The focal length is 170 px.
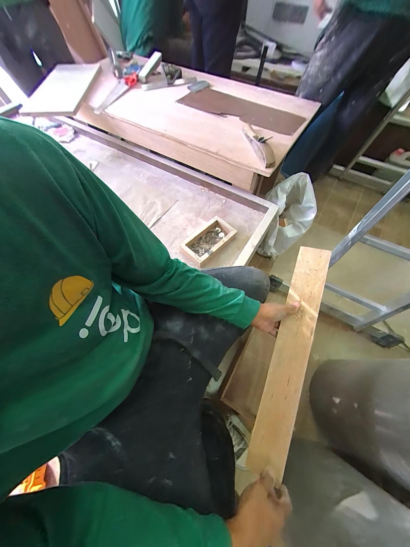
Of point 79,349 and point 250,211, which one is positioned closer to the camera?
point 79,349

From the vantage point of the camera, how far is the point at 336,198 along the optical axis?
54.70 inches

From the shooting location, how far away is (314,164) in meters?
1.184

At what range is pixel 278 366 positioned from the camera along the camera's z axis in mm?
481

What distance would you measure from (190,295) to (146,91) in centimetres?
119.3

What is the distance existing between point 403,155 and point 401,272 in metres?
0.894

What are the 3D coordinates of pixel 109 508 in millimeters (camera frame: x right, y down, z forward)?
(-142, 351, 261)

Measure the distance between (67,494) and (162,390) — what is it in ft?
0.609

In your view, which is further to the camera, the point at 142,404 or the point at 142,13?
the point at 142,13

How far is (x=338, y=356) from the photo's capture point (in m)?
0.868

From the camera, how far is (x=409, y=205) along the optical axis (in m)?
1.397

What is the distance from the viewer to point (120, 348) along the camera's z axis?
1.060ft

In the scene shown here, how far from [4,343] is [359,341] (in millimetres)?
1254

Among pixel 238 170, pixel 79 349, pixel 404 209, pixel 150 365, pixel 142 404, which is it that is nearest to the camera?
pixel 79 349

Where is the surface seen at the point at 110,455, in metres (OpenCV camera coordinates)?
(-0.183, 0.353, 0.339)

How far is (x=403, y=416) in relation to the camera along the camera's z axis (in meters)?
0.418

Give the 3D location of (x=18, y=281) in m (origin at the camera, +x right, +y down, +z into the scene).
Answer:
(-0.183, 0.008, 0.171)

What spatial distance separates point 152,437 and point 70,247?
40.1 cm

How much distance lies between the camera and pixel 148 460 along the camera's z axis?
340mm

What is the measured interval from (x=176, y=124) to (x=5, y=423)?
41.31 inches

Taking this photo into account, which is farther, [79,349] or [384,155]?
[384,155]

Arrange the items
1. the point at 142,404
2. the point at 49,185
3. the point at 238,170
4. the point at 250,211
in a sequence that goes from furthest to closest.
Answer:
the point at 250,211 > the point at 238,170 > the point at 142,404 > the point at 49,185

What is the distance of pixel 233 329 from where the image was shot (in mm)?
472
